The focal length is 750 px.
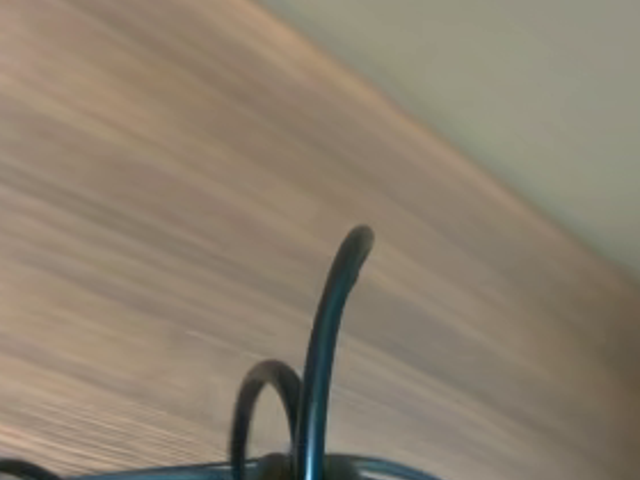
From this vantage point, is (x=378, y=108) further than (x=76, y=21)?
Yes

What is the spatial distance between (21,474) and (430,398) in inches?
12.70

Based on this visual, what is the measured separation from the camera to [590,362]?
765 mm

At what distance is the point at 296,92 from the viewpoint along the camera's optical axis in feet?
1.96

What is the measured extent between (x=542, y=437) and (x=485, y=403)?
0.269ft

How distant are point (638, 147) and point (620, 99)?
7.0cm

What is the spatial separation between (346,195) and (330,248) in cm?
5.3

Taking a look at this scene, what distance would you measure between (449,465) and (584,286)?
1.004ft

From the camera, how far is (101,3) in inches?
19.65

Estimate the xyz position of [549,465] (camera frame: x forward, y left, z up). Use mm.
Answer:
(669, -206, -202)

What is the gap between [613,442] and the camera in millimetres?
749

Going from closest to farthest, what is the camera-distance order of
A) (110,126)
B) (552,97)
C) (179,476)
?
1. (179,476)
2. (110,126)
3. (552,97)

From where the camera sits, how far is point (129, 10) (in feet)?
1.68

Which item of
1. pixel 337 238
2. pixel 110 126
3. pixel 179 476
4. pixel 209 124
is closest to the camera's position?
pixel 179 476

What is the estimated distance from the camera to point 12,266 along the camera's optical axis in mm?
409

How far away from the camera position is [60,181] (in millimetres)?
442

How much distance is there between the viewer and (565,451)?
2.273ft

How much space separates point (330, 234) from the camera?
0.57 metres

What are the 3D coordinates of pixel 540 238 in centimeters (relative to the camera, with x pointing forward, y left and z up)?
(77.0, -22.8, 0.2)

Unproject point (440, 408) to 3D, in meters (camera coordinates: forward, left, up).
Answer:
(0.599, -0.096, -0.135)

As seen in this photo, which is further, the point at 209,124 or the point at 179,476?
the point at 209,124

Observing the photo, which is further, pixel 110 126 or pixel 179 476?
pixel 110 126

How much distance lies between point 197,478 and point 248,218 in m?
0.18
